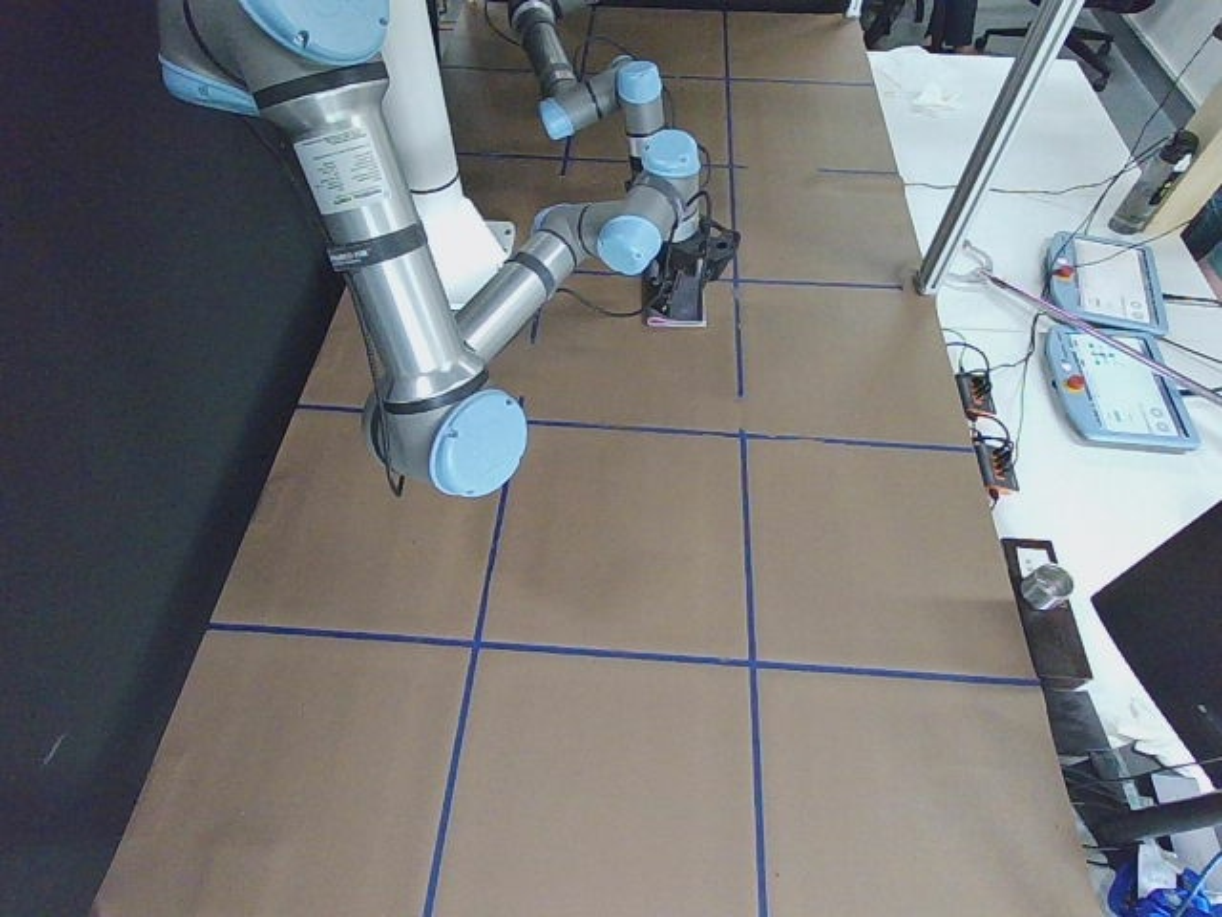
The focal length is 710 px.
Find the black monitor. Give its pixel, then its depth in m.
(1165, 612), 0.881 m
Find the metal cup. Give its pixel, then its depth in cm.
(1045, 587), 107.9 cm
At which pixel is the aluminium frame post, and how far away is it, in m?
(1049, 29), 1.017 m
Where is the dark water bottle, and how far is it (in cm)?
(1179, 149), 156.1 cm
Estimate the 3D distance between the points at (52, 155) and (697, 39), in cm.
178.1
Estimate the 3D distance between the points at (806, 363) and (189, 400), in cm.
105.6
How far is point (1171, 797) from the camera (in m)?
0.97
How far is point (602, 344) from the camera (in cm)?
135.2
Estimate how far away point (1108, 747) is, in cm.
102.1
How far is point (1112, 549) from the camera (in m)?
1.22
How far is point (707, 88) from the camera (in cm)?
189.6
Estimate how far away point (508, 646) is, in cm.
102.1
